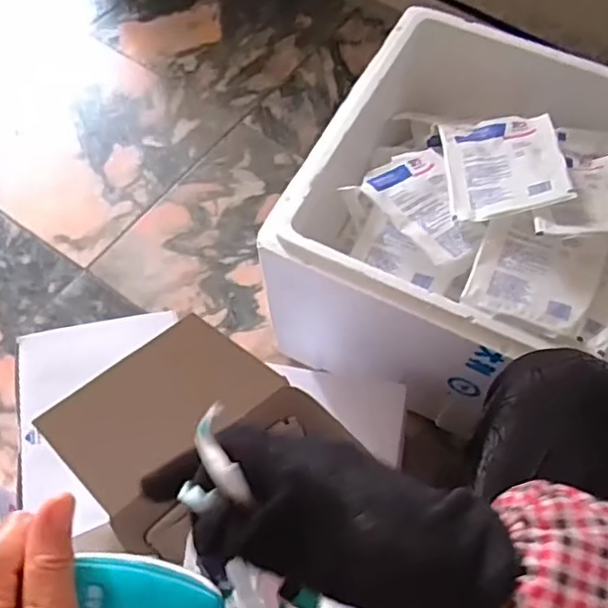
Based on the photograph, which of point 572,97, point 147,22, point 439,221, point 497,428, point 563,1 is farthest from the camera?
point 147,22

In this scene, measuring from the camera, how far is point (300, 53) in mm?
1221

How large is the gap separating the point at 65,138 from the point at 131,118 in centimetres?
12.1

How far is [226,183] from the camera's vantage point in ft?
3.592

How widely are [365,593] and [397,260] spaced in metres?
0.495

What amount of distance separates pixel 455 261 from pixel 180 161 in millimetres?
630

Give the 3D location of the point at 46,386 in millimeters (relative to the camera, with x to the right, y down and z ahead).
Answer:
(-312, 102, 773)

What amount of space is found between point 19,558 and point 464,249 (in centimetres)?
52.2

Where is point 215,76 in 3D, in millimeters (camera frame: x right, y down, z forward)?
(-164, -422, 1210)

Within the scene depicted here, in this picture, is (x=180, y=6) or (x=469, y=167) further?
(x=180, y=6)

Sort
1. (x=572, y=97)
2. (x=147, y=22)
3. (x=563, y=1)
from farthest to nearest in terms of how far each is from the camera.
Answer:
(x=147, y=22) → (x=563, y=1) → (x=572, y=97)

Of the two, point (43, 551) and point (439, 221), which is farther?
point (439, 221)

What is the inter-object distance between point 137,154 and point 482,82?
1.940ft

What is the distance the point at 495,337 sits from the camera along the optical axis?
2.050 feet

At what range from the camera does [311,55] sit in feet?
3.986

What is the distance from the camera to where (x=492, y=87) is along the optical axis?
0.896 metres

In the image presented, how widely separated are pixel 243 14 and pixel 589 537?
1259 millimetres

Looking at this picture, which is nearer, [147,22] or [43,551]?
[43,551]

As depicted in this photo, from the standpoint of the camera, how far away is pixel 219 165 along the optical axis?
3.655ft

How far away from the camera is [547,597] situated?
0.240 m

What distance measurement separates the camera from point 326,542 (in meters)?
0.258

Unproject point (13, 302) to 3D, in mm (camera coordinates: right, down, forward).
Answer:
(-449, -1, 998)

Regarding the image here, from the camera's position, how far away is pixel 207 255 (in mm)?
1037
